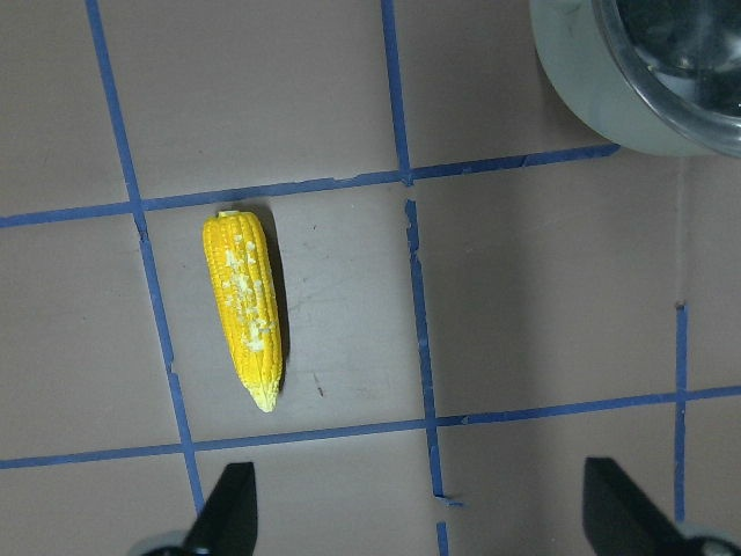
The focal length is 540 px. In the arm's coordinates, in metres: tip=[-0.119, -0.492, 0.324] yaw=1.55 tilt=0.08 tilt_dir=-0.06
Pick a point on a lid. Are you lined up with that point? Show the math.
Lid: pixel (675, 49)
Spot straight below the gripper: (390, 274)
Gap right in the image ≈ 0.214 m
Gap up in the image ≈ 0.176 m
Image right, in the arm's axes = (cos(yaw), sin(yaw)) = (cos(1.55), sin(1.55)) = (0.021, 1.000)
Image up, in the arm's axes = (-sin(yaw), cos(yaw)) = (-1.000, 0.021)
Move = gap right × image right + gap up × image up = 0.214 × (0.021, 1.000) + 0.176 × (-1.000, 0.021) = (-0.172, 0.218) m
New position = tip + move = (-0.119, -0.492) + (-0.172, 0.218) = (-0.291, -0.274) m
Distance to move = √((-0.172)² + 0.218²) = 0.278 m
Lined up (within 0.02 m)? 0.278 ≥ 0.02, so no
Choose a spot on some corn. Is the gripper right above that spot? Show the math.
Corn: pixel (235, 248)
Spot straight below the gripper: (390, 274)
Gap right in the image ≈ -0.125 m
Gap up in the image ≈ 0.032 m
Image right, in the arm's axes = (cos(yaw), sin(yaw)) = (cos(1.55), sin(1.55)) = (0.021, 1.000)
Image up, in the arm's axes = (-sin(yaw), cos(yaw)) = (-1.000, 0.021)
Move = gap right × image right + gap up × image up = -0.125 × (0.021, 1.000) + 0.032 × (-1.000, 0.021) = (-0.035, -0.124) m
New position = tip + move = (-0.119, -0.492) + (-0.035, -0.124) = (-0.154, -0.616) m
Distance to move = √((-0.035)² + (-0.124)²) = 0.129 m
Lined up (within 0.02 m)? 0.129 ≥ 0.02, so no
